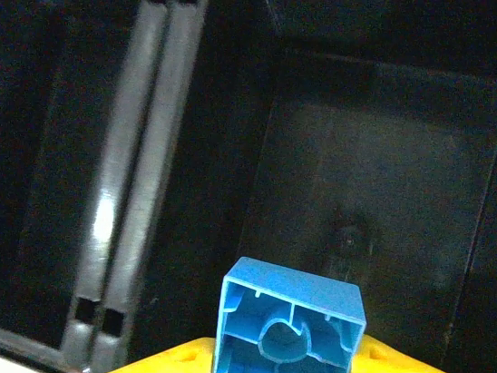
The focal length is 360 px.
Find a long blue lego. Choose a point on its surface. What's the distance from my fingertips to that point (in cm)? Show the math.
Where the fingertips would meet: at (276, 358), depth ≈ 9.3 cm
Long blue lego: at (291, 326), depth ≈ 8.2 cm
Ahead = object depth − fingertip depth = 8.2 − 9.3 = -1.1 cm
Right of the fingertips ≈ 0.3 cm
Down from the fingertips ≈ -1.2 cm
Distance = √(ahead² + right² + down²) = √((-1.1)² + 0.3² + (-1.2)²) = 1.7 cm
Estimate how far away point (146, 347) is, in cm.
10.4
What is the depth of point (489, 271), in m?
0.129
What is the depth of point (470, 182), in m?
0.147
